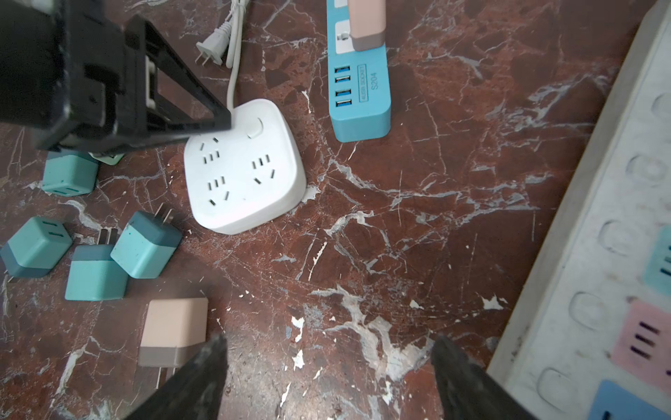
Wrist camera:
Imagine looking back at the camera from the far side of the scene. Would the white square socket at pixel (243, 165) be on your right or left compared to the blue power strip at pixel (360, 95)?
right
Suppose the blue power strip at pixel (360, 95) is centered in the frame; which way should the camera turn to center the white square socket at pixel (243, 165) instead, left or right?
left
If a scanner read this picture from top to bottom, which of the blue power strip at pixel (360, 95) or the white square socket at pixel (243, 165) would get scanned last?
the white square socket
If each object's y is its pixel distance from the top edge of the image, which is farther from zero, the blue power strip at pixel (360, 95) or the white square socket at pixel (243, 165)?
the white square socket
